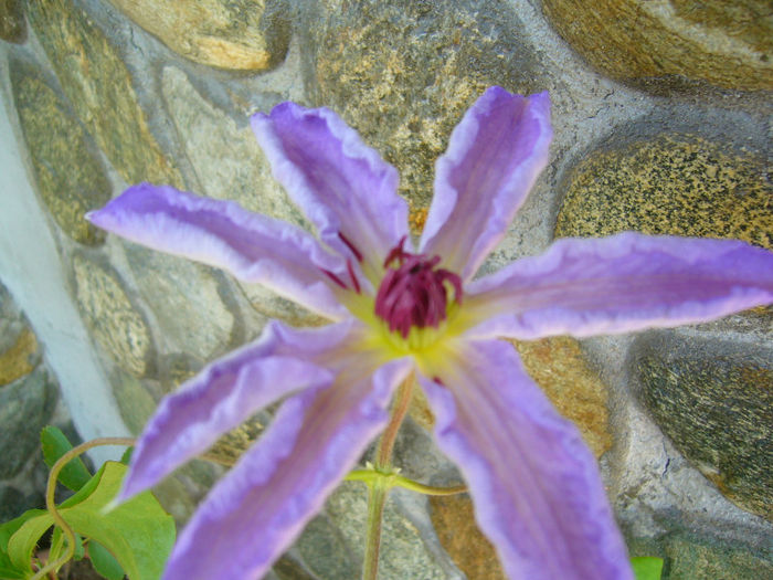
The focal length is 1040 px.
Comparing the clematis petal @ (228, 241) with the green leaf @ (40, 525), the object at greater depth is the green leaf.
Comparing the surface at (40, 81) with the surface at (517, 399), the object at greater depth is the surface at (40, 81).
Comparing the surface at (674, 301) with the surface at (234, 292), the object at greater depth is the surface at (234, 292).
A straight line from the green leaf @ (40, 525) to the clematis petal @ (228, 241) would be 14.0 cm long.
